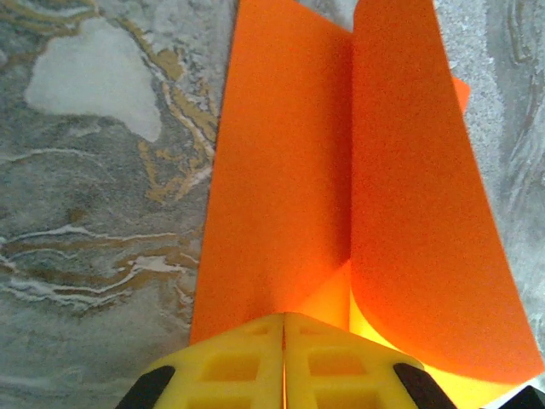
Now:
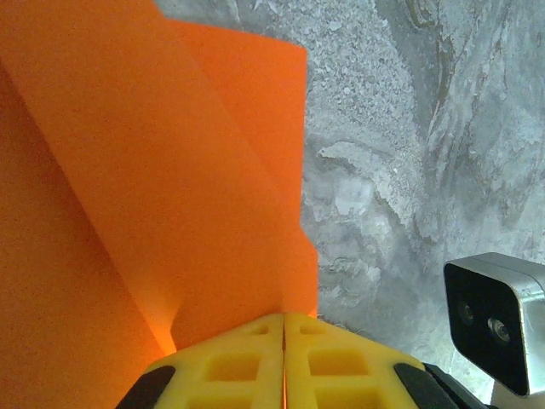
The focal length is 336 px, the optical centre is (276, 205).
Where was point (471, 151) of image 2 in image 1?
[543, 177]
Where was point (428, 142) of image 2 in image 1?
[508, 168]
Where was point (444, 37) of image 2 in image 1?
[538, 71]
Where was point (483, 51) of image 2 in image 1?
out of view
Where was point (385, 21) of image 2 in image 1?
[491, 59]
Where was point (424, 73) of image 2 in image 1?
[515, 104]
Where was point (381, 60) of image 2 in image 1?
[483, 93]
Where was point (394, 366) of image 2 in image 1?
on the gripper
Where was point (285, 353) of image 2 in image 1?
on the gripper
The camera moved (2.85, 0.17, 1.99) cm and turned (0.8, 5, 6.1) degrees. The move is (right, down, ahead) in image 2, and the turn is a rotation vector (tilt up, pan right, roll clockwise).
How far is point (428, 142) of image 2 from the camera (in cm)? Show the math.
Match in image 1: (508, 168)
Lens distortion: small
With the camera's turn undone = (508, 168) rotated by (-0.8, -5, -6.1) degrees = (462, 153)
Shift in x = 462 - 428 = 34 px
Pixels from centre = 462 - 276 = 186 px
Depth = (focal length * move right - pixels from centre * move ahead) / shift = (336 * 2.85 - 186 * 1.99) / 34 = (957.6 - 370.14) / 34 = 587.46 / 34 = 17.3 cm
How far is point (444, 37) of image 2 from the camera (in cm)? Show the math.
Match in image 1: (538, 71)
Lens distortion: small
With the camera's turn undone = (538, 71) rotated by (-0.8, -5, -6.1) degrees = (478, 60)
Shift in x = 478 - 444 = 34 px
Pixels from centre = 478 - 276 = 202 px
Depth = (focal length * move right - pixels from centre * move ahead) / shift = (336 * 2.85 - 202 * 1.99) / 34 = (957.6 - 401.98) / 34 = 555.62 / 34 = 16.3 cm
